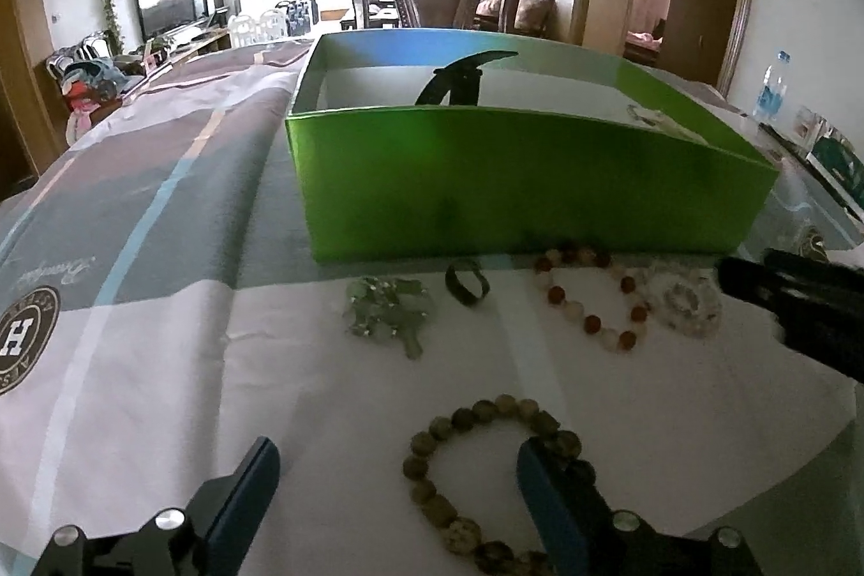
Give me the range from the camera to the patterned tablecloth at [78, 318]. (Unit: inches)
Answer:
About 6.3 inches.
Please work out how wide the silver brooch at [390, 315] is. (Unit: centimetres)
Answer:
About 3.3 centimetres.
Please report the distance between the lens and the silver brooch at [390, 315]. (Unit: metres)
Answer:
About 0.153 metres.
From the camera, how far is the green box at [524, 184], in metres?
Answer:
About 0.148 metres.
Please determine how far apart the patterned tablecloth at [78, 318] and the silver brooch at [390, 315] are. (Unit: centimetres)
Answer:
About 16.9 centimetres.
